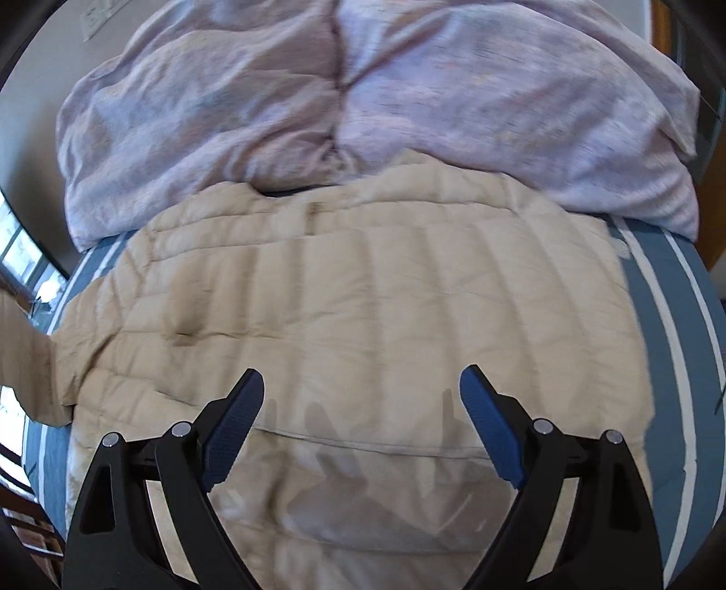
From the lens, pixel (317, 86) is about 258 mm away.
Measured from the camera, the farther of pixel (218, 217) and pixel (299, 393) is pixel (218, 217).
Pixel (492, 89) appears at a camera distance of 198 mm.
